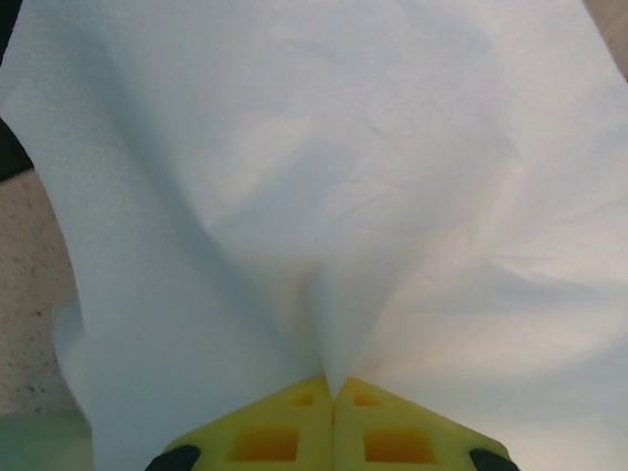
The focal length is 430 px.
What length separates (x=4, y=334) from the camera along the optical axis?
0.897 feet

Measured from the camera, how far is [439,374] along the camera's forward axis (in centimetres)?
10.2

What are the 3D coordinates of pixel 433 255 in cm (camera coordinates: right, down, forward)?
(3.1, 0.5, 11.0)

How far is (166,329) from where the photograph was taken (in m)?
0.106

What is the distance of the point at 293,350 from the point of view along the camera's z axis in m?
0.098

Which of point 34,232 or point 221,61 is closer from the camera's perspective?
point 221,61

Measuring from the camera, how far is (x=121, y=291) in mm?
109

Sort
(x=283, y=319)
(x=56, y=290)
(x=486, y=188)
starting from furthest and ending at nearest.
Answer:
(x=56, y=290) → (x=486, y=188) → (x=283, y=319)

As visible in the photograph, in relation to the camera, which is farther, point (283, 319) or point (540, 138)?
point (540, 138)

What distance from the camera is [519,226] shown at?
11.9cm

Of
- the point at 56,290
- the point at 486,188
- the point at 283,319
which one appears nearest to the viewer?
the point at 283,319

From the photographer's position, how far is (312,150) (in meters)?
0.112

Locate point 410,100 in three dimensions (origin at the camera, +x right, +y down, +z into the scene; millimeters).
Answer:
(27, -38, 121)

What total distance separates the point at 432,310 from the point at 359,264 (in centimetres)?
2.2

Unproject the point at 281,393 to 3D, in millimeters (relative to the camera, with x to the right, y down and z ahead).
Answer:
(-6, 30, 80)

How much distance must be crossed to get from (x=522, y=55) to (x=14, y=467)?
1.046 ft

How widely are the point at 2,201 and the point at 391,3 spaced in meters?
0.306

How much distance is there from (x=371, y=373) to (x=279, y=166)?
5.5cm

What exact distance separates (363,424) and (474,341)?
0.162ft

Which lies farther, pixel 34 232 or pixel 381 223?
pixel 34 232

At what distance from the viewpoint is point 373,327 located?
98mm

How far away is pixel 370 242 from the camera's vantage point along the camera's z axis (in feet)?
0.344
